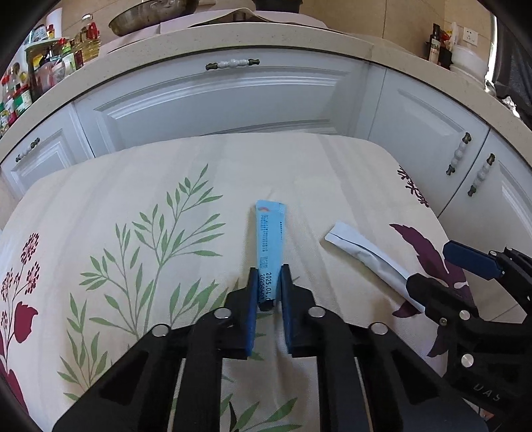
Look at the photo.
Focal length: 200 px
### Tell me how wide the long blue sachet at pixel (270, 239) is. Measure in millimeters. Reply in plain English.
The physical width of the long blue sachet at pixel (270, 239) comes out to 17 mm.

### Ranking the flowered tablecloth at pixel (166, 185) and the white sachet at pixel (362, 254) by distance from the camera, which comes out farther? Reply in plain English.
Seen from the camera, of the flowered tablecloth at pixel (166, 185) and the white sachet at pixel (362, 254) the further one is the flowered tablecloth.

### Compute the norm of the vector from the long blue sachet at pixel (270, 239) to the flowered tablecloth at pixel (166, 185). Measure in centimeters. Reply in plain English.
The straight-line distance between the long blue sachet at pixel (270, 239) and the flowered tablecloth at pixel (166, 185) is 12.4 cm.

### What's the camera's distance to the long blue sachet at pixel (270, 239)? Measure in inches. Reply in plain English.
From the lens, the long blue sachet at pixel (270, 239) is about 5.3 in away.

